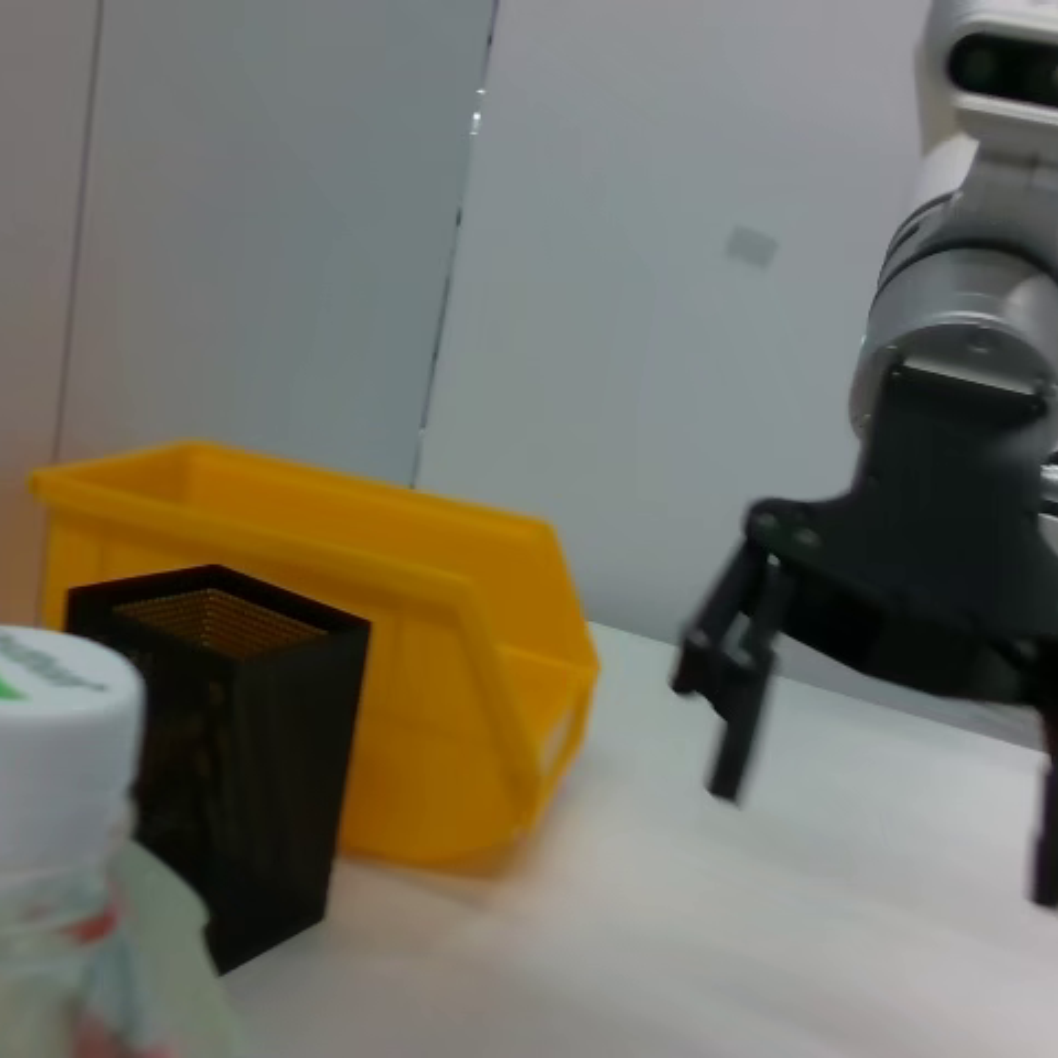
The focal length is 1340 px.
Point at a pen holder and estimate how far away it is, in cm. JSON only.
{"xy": [221, 752], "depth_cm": 39.5}
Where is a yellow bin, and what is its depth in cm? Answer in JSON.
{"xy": [344, 598], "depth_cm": 49.3}
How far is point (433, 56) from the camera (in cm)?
85.6
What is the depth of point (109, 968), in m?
0.171
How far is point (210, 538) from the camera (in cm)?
50.4
